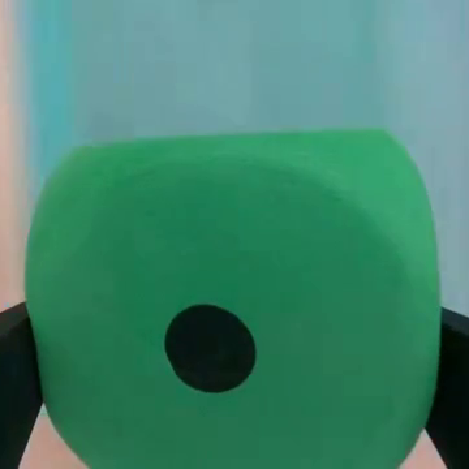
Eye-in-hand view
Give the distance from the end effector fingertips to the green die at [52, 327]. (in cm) 4.3 cm
